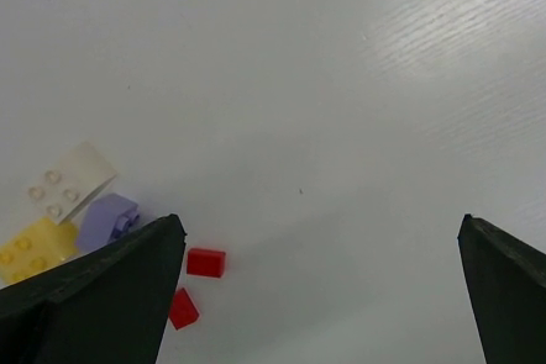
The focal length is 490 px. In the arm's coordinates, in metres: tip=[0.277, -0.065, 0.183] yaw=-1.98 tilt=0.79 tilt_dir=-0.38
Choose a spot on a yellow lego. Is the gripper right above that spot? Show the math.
Yellow lego: pixel (43, 246)
Spot straight below the gripper: (337, 173)
Offset right in the image ≈ -0.194 m
Offset up in the image ≈ -0.046 m
Image right, in the arm's axes = (cos(yaw), sin(yaw)) = (cos(-1.98), sin(-1.98)) = (-0.398, -0.917)
Image up, in the arm's axes = (-sin(yaw), cos(yaw)) = (0.917, -0.398)
Move = offset right × image right + offset up × image up = -0.194 × (-0.398, -0.917) + (-0.046) × (0.917, -0.398) = (0.035, 0.196) m
Goal = tip + move = (0.277, -0.065) + (0.035, 0.196) = (0.312, 0.131) m
Length of the move = √(0.035² + 0.196²) = 0.199 m
Lined up (within 0.02 m)? 0.199 ≥ 0.02, so no
